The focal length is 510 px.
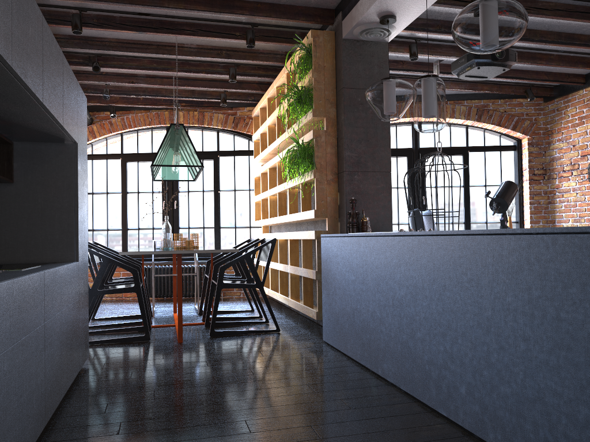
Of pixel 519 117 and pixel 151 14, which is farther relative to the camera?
pixel 519 117

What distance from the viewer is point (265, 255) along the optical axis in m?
4.60

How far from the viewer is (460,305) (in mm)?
2150

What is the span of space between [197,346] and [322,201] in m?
1.51

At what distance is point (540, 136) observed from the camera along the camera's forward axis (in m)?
6.89

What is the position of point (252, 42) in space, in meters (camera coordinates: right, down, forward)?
(-0.37, -1.61, 4.52)

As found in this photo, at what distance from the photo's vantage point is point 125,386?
2.88 metres

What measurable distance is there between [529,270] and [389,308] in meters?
1.15

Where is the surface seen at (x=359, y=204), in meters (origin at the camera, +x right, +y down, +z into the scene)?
(0.52, -0.16, 4.10)

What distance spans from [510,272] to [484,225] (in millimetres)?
43226

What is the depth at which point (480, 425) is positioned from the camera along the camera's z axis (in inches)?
79.5

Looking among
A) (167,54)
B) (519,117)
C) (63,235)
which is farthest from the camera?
(519,117)

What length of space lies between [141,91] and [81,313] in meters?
3.92

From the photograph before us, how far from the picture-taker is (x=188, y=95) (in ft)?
21.3

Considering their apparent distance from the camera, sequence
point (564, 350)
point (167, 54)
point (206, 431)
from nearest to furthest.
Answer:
point (564, 350)
point (206, 431)
point (167, 54)

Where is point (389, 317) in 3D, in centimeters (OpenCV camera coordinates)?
(52, 51, 282)

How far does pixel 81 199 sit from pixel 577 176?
5814 millimetres

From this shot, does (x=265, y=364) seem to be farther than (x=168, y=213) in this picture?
No

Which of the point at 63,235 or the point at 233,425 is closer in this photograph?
the point at 233,425

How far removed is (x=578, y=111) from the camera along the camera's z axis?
6.34 m

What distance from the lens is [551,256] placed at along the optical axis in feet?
5.40

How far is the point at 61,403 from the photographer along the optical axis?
2602mm

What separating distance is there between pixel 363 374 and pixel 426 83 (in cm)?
178
